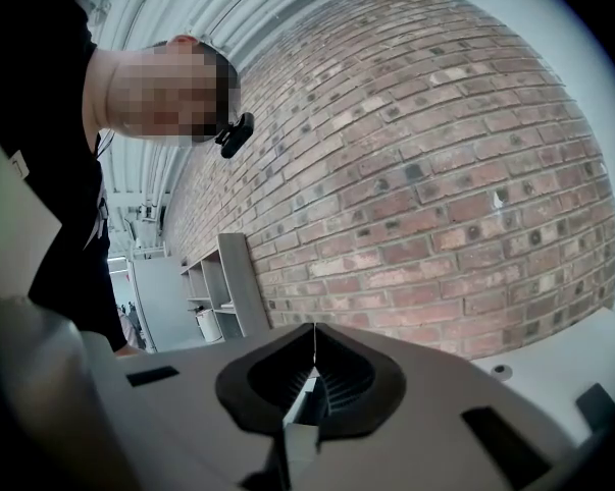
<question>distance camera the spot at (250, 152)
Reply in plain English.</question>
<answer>Depth: 25.2 in.</answer>
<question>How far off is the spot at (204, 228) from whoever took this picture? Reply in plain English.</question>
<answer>I'd say 40.3 in.</answer>
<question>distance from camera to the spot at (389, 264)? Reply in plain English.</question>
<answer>14.3 in from the camera.</answer>
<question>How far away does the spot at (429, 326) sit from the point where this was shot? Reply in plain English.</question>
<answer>About 12.0 in.</answer>
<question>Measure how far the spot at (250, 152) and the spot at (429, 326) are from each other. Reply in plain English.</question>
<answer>~36.7 in</answer>
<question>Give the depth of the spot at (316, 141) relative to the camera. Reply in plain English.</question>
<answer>Its depth is about 17.5 in.</answer>
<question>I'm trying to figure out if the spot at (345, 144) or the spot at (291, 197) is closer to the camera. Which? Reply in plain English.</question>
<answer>The spot at (345, 144) sits closer.</answer>
